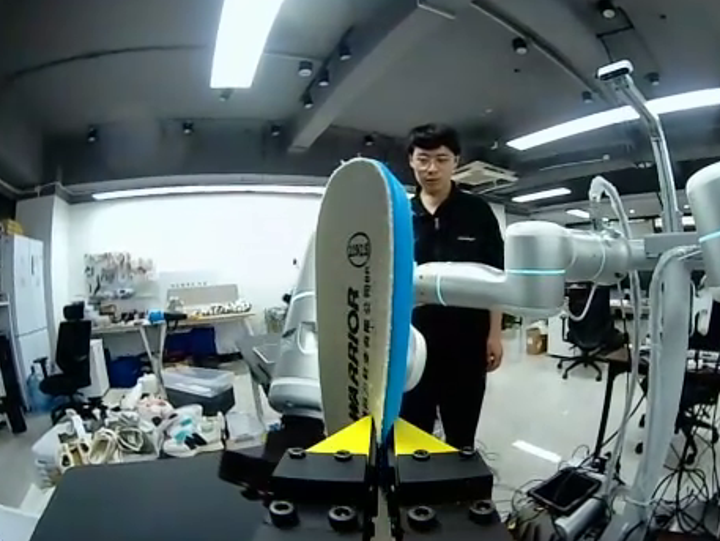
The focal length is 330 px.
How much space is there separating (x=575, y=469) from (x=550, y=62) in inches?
154.46

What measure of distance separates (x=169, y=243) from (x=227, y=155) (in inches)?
58.89

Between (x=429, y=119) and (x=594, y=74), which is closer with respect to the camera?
(x=594, y=74)

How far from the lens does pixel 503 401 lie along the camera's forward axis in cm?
260.4

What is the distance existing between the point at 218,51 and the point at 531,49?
3071 mm

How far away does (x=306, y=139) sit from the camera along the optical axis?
4.258 meters

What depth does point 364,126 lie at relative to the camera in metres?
4.837

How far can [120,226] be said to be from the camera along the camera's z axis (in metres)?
3.970

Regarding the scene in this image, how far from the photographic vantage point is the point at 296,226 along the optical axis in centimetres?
505.6

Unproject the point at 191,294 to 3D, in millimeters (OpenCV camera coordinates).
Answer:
(-2348, 284, 4210)

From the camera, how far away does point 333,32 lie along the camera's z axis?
257.4cm

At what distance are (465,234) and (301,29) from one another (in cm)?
271.2

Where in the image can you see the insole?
(358, 300)

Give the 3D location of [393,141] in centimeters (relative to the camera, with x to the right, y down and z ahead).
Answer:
(54.4, -226.5, 549.7)

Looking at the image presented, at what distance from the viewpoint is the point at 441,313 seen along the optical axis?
1.159 meters

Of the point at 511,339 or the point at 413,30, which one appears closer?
the point at 413,30

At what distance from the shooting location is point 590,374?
111.93 inches

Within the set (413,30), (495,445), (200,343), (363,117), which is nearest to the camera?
(495,445)
